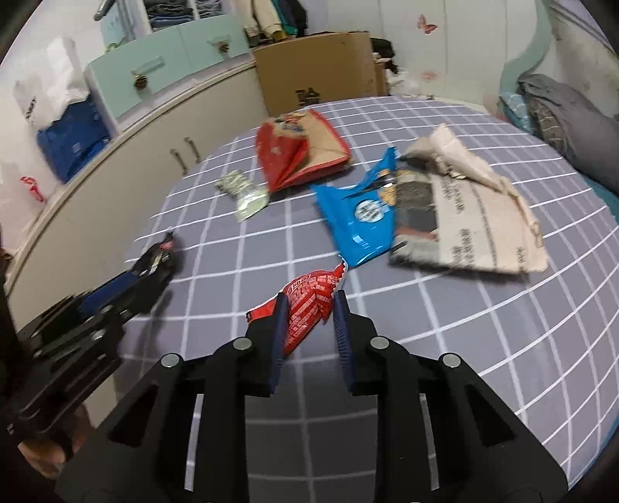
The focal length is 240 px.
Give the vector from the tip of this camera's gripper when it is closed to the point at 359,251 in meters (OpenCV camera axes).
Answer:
(0.030, -0.028, 0.020)

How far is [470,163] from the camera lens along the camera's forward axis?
150 mm

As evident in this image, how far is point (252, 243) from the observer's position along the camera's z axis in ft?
0.584

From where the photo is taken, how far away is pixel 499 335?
9.5cm

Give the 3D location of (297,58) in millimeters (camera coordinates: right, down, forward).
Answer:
(-52, -717, 753)

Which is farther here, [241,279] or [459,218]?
[241,279]

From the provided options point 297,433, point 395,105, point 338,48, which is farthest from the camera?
point 338,48

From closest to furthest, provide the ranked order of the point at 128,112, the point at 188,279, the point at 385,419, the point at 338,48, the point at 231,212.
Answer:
the point at 385,419
the point at 188,279
the point at 231,212
the point at 128,112
the point at 338,48

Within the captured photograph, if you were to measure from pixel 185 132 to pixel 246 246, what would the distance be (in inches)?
28.05

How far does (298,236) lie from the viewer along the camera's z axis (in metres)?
0.175

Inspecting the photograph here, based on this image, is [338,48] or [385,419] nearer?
[385,419]

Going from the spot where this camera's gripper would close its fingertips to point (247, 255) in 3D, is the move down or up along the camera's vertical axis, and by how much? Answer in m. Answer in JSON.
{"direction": "up", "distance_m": 0.024}

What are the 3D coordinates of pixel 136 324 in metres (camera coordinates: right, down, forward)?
(-0.140, 0.069, 0.145)

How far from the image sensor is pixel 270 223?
18.9 cm

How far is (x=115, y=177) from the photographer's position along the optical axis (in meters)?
0.479

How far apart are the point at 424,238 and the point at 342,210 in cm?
5.9

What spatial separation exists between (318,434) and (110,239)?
71.1 cm

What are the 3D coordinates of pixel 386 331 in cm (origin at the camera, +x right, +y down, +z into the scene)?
(4.0, 5.0, 11.7)

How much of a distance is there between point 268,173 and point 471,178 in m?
0.181

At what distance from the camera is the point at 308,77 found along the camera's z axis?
0.810 m

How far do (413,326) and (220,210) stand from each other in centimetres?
18.8

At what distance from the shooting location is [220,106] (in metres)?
0.762

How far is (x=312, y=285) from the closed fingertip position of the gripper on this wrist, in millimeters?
11

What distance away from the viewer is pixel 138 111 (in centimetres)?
55.6

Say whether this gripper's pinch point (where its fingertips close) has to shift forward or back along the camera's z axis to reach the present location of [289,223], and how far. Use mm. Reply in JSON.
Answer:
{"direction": "forward", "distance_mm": 55}

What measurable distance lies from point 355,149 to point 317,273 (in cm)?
16.4
